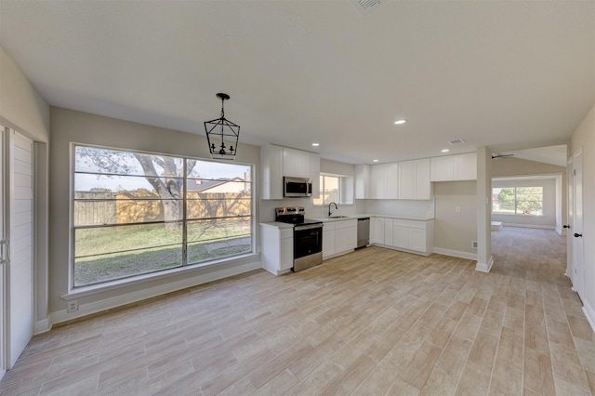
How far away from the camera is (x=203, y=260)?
147 inches

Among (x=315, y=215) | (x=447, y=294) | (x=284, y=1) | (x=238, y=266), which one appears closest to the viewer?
(x=284, y=1)

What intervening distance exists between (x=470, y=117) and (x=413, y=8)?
2144mm

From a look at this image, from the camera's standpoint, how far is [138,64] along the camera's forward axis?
1.67 m

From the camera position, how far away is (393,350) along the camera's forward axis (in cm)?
202

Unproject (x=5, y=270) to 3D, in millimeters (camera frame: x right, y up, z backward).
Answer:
(-2442, -609, -1793)

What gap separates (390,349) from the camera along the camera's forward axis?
203cm

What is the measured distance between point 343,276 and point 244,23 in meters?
3.74

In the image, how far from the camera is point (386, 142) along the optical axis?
389cm

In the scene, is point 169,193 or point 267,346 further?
point 169,193

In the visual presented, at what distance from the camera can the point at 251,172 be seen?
4.31 metres

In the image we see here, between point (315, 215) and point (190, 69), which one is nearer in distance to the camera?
point (190, 69)

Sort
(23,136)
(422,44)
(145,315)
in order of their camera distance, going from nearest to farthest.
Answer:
(422,44) < (23,136) < (145,315)

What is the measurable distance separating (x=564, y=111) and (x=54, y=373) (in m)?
5.67

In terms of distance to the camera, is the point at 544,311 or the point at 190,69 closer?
the point at 190,69

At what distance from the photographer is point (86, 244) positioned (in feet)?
9.10

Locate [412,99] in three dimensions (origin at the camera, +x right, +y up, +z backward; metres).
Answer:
(1.16, 1.00, -2.17)

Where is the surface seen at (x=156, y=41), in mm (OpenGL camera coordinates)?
(-931, 1036, -1420)

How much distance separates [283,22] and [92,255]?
3519mm

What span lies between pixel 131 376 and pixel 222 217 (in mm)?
2432

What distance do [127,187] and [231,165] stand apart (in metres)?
1.59

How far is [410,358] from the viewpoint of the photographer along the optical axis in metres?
1.93

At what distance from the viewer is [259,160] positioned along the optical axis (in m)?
4.32
